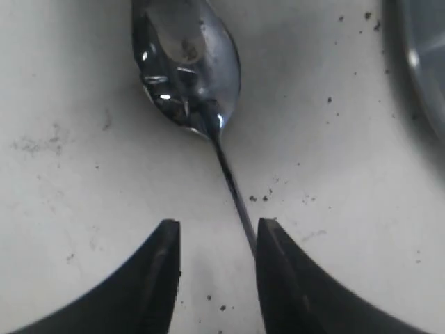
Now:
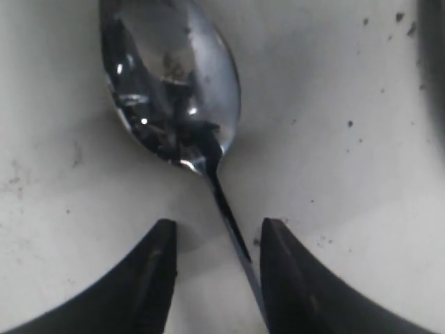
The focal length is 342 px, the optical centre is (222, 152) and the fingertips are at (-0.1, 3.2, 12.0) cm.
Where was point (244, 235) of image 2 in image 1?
[242, 193]
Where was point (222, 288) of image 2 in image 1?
[223, 240]
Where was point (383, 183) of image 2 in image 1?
[356, 150]
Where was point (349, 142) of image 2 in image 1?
[328, 115]
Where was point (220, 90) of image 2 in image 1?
[225, 69]
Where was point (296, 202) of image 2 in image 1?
[284, 163]
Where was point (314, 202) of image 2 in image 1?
[300, 164]
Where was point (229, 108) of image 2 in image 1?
[232, 86]
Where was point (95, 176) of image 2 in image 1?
[120, 139]
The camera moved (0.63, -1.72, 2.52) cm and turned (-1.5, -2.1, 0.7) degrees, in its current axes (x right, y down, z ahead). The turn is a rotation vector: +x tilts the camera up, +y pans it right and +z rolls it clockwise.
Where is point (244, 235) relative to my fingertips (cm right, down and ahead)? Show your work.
In image 1: (242, 193)
Lens distortion: small
With the camera's turn undone = (242, 193) rotated by (1.5, 2.1, -0.7) degrees = (255, 184)
Shift in y = 184 - 235 = -51 px
Pixels from centre = 184 - 152 = 32 px
Depth = (focal length * move down - pixels from centre * move ahead) / shift = (342 * (-1.72) - 32 * 2.52) / (-51) = (-588.24 - 80.64) / (-51) = -668.88 / (-51) = 13.1 cm
Right of the camera = (x - centre x) * depth / focal length = (244 - 222) * 13.1 / 342 = 0.8 cm
Down from the camera = (y - centre y) * depth / focal length = (235 - 152) * 13.1 / 342 = 3.2 cm
Offset = (right, down, depth) - fingertips = (0.8, 3.2, 13.1) - (-0.1, 3.2, 12.0) = (0.9, 0.0, 1.1) cm
Between the fingers? maybe
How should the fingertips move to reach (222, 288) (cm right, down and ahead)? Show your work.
In image 1: (223, 240)
Lens distortion: small
With the camera's turn undone = (223, 240) rotated by (1.5, 2.1, -0.7) degrees = (237, 230)
Shift in y = 230 - 288 = -58 px
Pixels from centre = 230 - 152 = 78 px
Depth = (focal length * move down - pixels from centre * move ahead) / shift = (342 * (-1.72) - 78 * 2.52) / (-58) = (-588.24 - 196.56) / (-58) = -784.8 / (-58) = 13.5 cm
Right of the camera = (x - centre x) * depth / focal length = (222 - 222) * 13.5 / 342 = 0.0 cm
Down from the camera = (y - centre y) * depth / focal length = (288 - 152) * 13.5 / 342 = 5.4 cm
Offset = (right, down, depth) - fingertips = (0.0, 5.4, 13.5) - (-0.1, 3.2, 12.0) = (0.1, 2.2, 1.5) cm
Between the fingers? no
